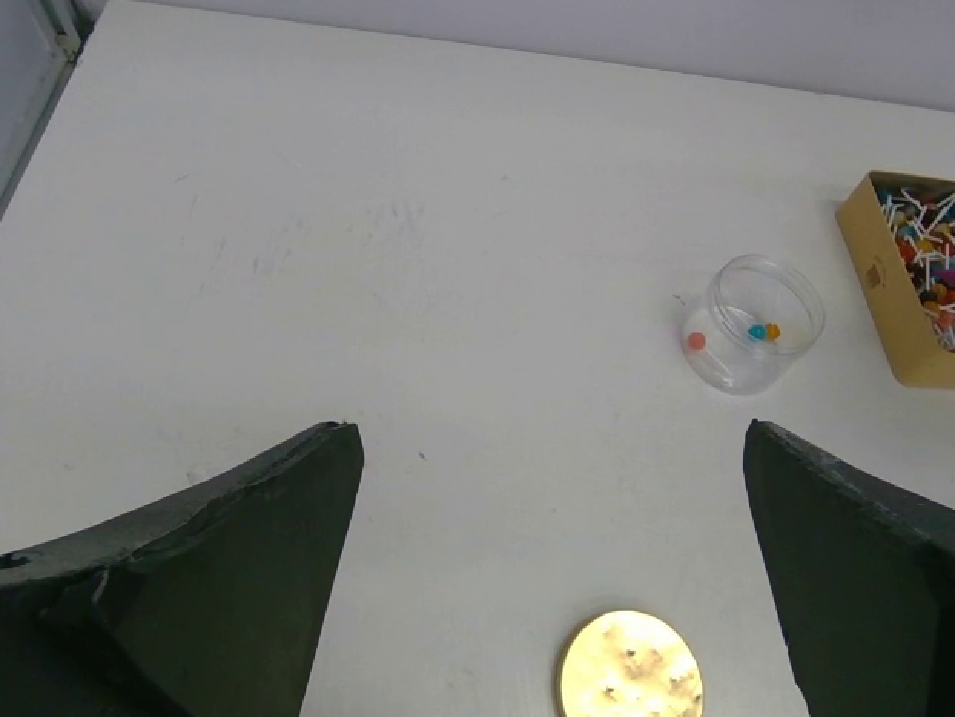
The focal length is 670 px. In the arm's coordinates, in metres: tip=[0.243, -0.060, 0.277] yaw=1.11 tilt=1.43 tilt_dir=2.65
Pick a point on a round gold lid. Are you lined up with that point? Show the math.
Round gold lid: at (630, 674)
Spot straight below the gripper: (458, 632)
Gap right in the image ≈ 0.096 m
Gap up in the image ≈ -0.020 m
Image right, in the arm's axes = (cos(yaw), sin(yaw)) = (cos(1.11), sin(1.11)) = (0.445, 0.896)
Image up, in the arm's axes = (-sin(yaw), cos(yaw)) = (-0.896, 0.445)
Move = gap right · image right + gap up · image up = 0.096 · (0.445, 0.896) + (-0.020) · (-0.896, 0.445) = (0.061, 0.077) m
Goal = tip + move = (0.243, -0.060) + (0.061, 0.077) = (0.304, 0.017) m
Distance to move = √(0.061² + 0.077²) = 0.098 m
Lined up (within 0.02 m)? 0.098 ≥ 0.02, so no
